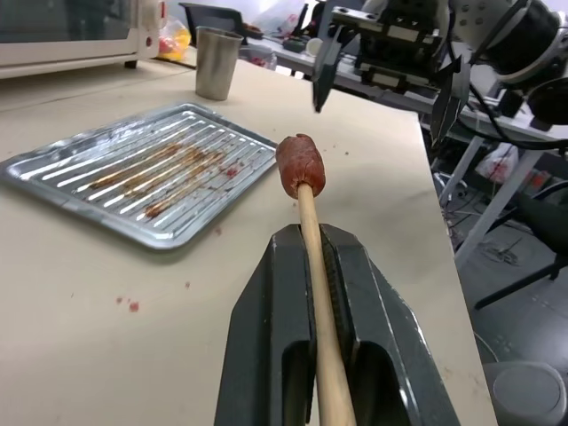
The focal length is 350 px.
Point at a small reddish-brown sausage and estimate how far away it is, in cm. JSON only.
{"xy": [298, 159], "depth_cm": 13.6}
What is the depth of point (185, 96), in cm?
49.7
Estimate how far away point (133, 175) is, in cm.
27.8
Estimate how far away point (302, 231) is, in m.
0.098
